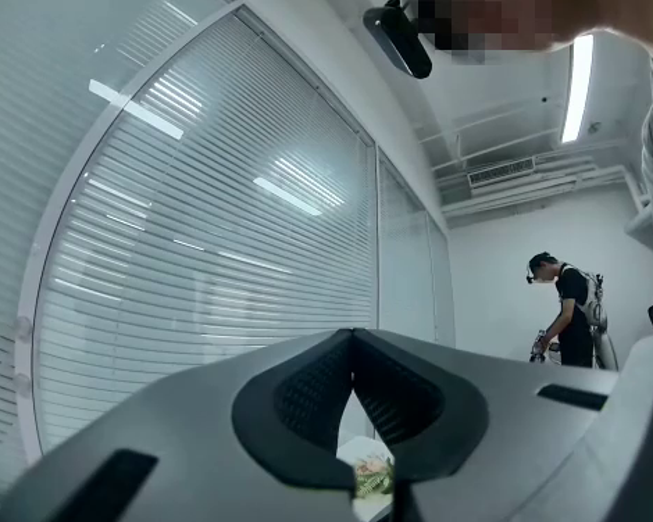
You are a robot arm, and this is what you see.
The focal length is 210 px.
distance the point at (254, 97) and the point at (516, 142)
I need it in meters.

2.936 m

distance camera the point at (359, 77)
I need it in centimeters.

116.7 cm

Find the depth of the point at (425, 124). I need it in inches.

80.3 in

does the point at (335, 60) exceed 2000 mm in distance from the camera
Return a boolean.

False

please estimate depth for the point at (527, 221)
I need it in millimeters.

2181 mm

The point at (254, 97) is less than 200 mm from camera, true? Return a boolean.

False

